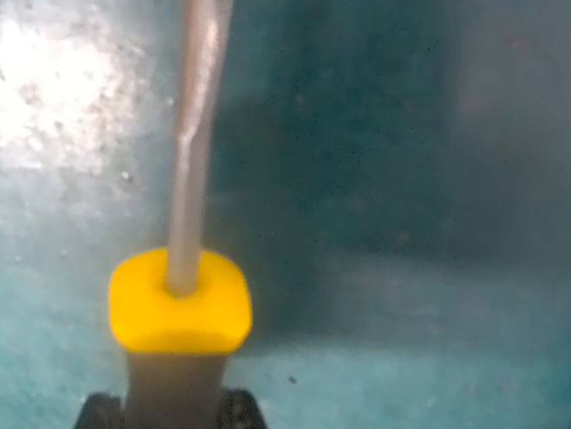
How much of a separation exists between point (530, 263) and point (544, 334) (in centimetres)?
1.4

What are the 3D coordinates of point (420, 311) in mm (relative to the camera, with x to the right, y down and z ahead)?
(20, 14, 109)

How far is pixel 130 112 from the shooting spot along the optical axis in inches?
3.35

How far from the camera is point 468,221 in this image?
0.10 meters

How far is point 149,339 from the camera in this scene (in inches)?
3.05

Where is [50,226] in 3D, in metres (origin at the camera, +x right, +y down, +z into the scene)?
(-0.040, 0.002, 0.096)

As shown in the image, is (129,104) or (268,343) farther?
(268,343)

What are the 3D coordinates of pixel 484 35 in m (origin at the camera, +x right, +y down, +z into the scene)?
(0.025, -0.022, 0.082)

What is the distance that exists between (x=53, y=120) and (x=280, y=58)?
35 mm

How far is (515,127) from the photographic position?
0.09 m

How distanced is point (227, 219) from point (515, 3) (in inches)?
1.90

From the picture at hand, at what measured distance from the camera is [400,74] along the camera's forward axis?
84 mm

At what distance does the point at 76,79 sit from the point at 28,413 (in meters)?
0.07

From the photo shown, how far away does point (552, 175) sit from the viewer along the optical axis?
9.5 cm

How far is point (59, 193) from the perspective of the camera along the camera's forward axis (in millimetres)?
92

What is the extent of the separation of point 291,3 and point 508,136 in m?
0.04

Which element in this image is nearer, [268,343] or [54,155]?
[54,155]

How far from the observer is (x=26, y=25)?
0.08 metres

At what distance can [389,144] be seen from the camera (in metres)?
0.09
